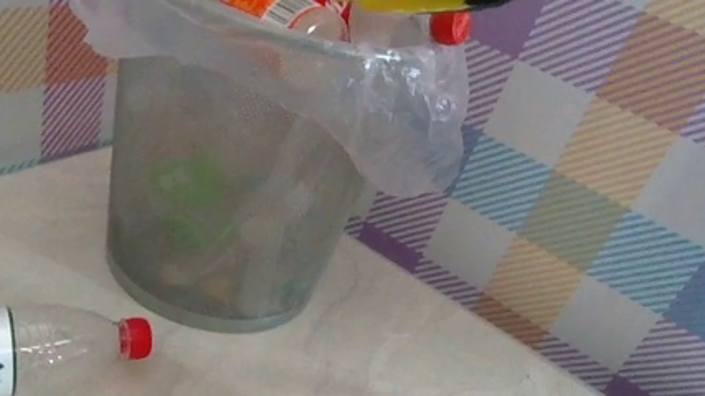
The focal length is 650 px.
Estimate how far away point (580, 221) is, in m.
0.706
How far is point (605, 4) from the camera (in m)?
0.627
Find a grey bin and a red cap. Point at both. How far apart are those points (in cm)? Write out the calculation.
Grey bin: pixel (235, 193), depth ≈ 49.9 cm
Red cap: pixel (136, 332), depth ≈ 49.5 cm
Offset in the image plane ≈ 13.0 cm
Depth offset = 49.9 - 49.5 = 0.4 cm
Straight-line distance = √(offset in the image plane² + depth offset²) = √(13.0² + 0.4²) = 13.0 cm
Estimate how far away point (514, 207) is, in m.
0.742
